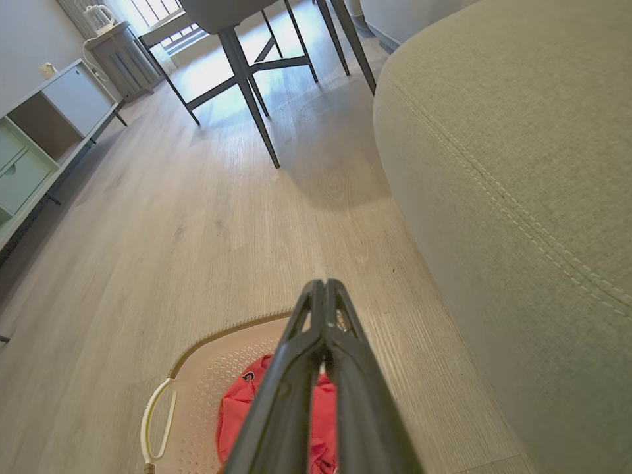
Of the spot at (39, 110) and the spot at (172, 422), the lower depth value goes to the spot at (172, 422).
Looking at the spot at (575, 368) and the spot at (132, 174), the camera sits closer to the spot at (575, 368).
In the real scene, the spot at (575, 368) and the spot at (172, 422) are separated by 0.484 metres, point to point.
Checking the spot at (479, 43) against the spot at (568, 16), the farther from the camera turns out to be the spot at (479, 43).
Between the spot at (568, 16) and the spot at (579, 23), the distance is 0.020 metres.
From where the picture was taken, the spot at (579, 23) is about 0.265 metres away.
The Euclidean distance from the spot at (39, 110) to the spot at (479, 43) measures 2.418 metres.
